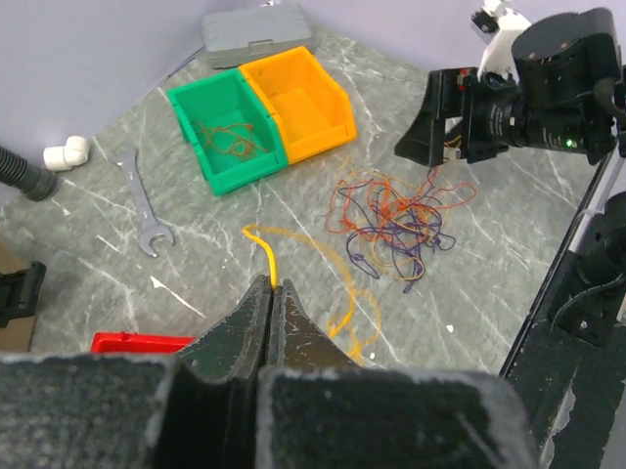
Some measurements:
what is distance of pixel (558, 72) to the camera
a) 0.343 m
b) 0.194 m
a
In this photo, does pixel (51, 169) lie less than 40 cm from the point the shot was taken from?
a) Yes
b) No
b
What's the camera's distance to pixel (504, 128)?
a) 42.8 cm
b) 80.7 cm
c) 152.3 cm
a
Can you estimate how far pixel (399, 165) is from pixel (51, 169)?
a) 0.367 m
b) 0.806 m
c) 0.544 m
c
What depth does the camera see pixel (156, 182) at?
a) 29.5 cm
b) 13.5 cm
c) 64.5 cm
c
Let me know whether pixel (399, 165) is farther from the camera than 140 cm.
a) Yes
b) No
b
